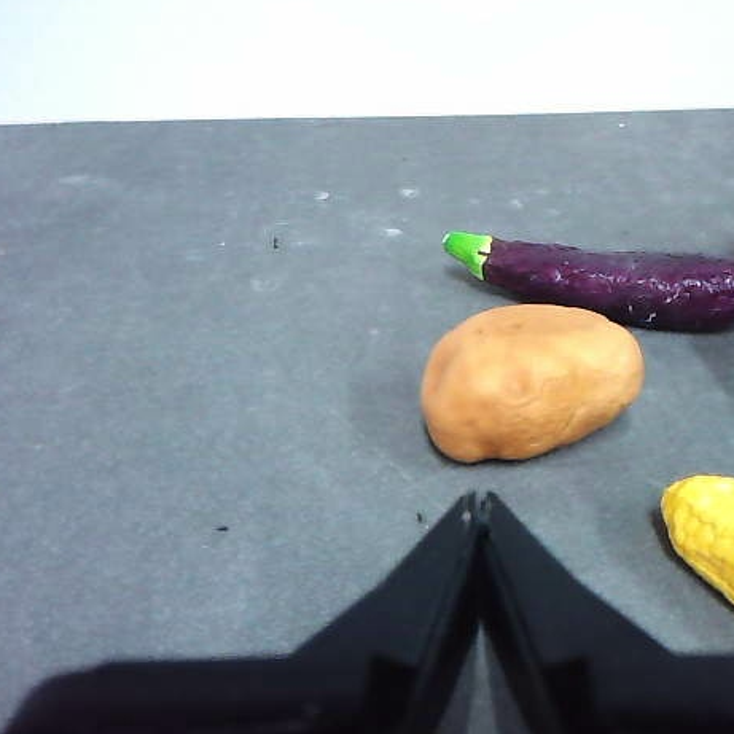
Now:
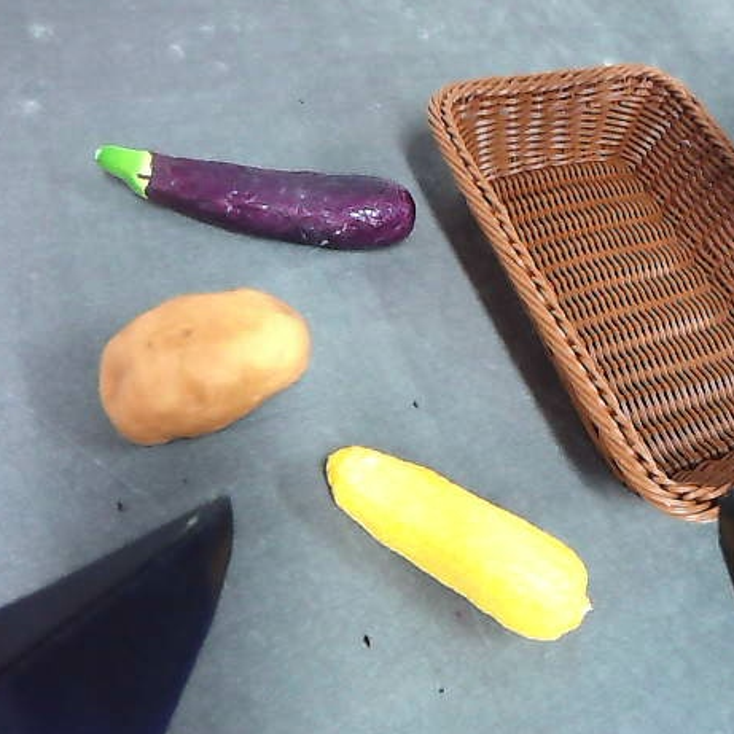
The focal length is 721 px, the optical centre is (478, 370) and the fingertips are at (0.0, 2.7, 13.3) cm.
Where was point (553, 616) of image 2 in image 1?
out of view
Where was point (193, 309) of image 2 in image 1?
[525, 311]
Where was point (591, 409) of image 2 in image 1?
out of view
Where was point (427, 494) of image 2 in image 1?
out of view
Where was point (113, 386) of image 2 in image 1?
[437, 377]
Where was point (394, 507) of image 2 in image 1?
out of view
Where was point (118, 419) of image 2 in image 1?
[436, 414]
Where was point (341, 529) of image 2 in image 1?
[679, 589]
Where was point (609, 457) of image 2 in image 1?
out of view
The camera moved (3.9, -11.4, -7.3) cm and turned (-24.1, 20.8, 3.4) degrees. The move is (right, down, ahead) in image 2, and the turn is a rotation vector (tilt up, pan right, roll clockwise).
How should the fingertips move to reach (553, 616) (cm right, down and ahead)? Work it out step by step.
Same point in image 1: out of view, so can't triangulate
Depth ~ 30.6 cm
Right of the camera = (x - centre x) * depth / focal length = (553 - 478) * 30.6 / 721 = 3.2 cm
Down from the camera = (y - centre y) * depth / focal length = (616 - 370) * 30.6 / 721 = 10.4 cm
Offset = (right, down, depth) - fingertips = (3.2, 10.4, 30.6) - (0.0, 2.7, 13.3) = (3.2, 7.7, 17.3) cm
Would closing now pinch that exact spot? no
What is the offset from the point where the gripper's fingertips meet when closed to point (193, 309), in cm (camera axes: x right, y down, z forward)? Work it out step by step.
Same point in image 1: (525, 311)
Lens distortion: small
Corrected for the turn = (525, 311) rotated by (24.1, -20.8, -3.4) degrees = (225, -36)
Disparity in y = -36 - 309 = -345 px
Pixels from centre = -36 - 370 = -406 px
Depth = (focal length * move down - pixels from centre * move ahead) / disparity = (721 * (-11.4) - (-406) * (-7.3)) / (-345) = (-8219.4 - 2963.8) / (-345) = -11183.2 / (-345) = 32.4 cm
Right of the camera = (x - centre x) * depth / focal length = (193 - 478) * 32.4 / 721 = -12.8 cm
Down from the camera = (y - centre y) * depth / focal length = (309 - 370) * 32.4 / 721 = -2.7 cm
Offset = (right, down, depth) - fingertips = (-12.8, -2.7, 32.4) - (0.0, 2.7, 13.3) = (-12.8, -5.4, 19.1) cm
Would closing now pinch that exact spot? no
